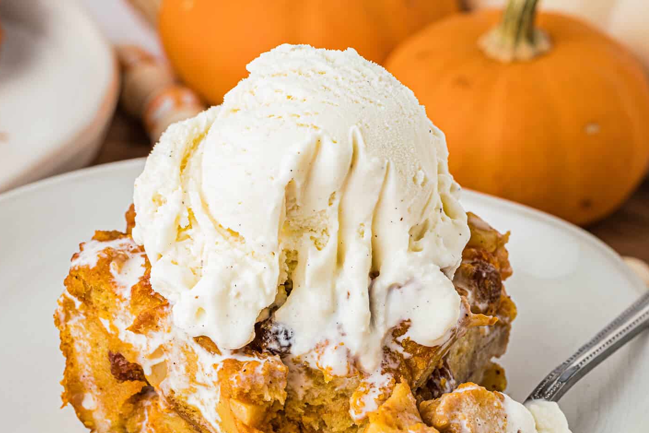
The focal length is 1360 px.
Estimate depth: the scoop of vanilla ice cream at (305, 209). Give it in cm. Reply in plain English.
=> In this image, the depth of the scoop of vanilla ice cream at (305, 209) is roughly 27.8 cm.
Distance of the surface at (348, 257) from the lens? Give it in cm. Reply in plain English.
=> The depth at the surface at (348, 257) is 27.7 cm.
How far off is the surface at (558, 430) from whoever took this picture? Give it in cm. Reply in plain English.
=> The distance from the camera to the surface at (558, 430) is 28.5 cm.
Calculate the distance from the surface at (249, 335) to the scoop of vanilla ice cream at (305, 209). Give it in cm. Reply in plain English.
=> The distance separating the surface at (249, 335) and the scoop of vanilla ice cream at (305, 209) is roughly 2.8 cm.
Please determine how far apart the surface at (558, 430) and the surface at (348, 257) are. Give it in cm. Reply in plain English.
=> The distance from the surface at (558, 430) to the surface at (348, 257) is 5.8 cm.
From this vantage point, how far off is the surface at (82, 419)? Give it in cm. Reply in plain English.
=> From where the picture was taken, the surface at (82, 419) is about 31.1 cm away.
